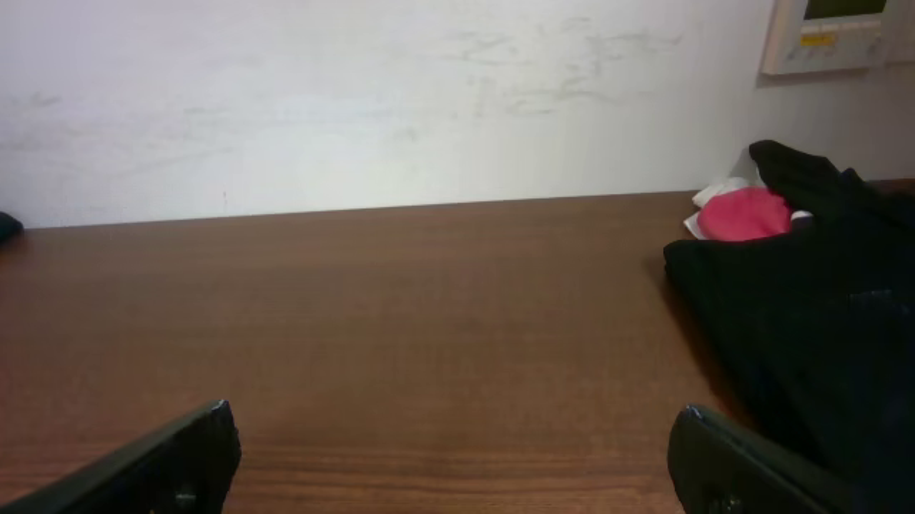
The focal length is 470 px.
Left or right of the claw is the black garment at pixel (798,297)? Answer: right
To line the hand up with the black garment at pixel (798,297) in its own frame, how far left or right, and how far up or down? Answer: Right by 10.8 in, down by 4.4 in.
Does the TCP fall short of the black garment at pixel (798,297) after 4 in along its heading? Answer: Yes.
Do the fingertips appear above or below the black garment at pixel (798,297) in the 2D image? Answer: Below.
